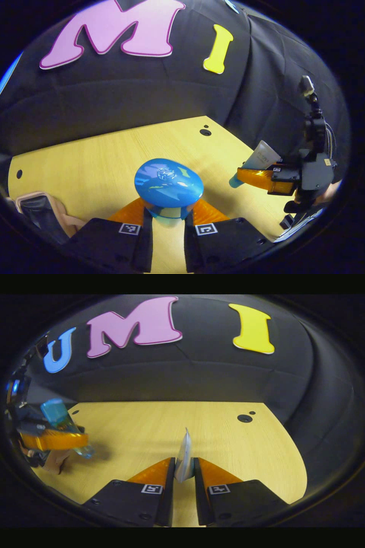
Would pixel (154, 196) be more than 80 mm from the camera in this shot? Answer yes or no.
Answer: no
What's the distance from my viewpoint to pixel (115, 171)?
Answer: 302 mm
Estimate how far from the lens the blue-capped bottle @ (168, 186) is.
Answer: 70 mm
Verify: the light yellow wood-grain table @ (108, 159) has smaller depth from the camera than pixel (182, 110). Answer yes or no.
Answer: yes
does pixel (146, 95) exceed 300 mm in distance from the camera
Answer yes or no.
Answer: yes
